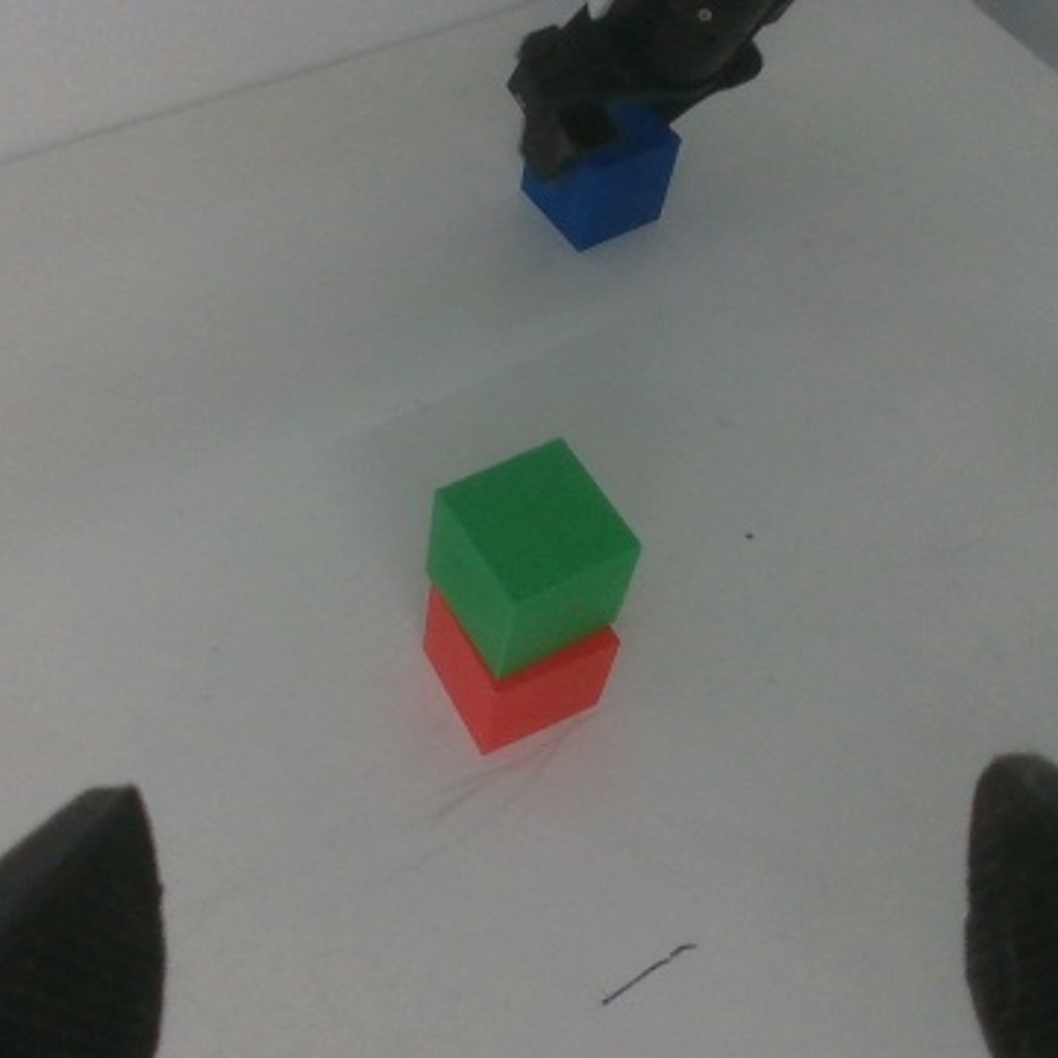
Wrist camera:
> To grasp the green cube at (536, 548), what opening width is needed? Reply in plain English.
The real width of the green cube at (536, 548) is roughly 0.067 metres.
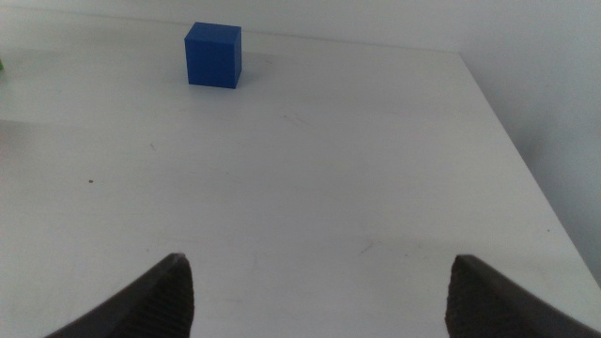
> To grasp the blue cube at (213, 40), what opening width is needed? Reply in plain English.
The real width of the blue cube at (213, 40) is roughly 0.058 metres.
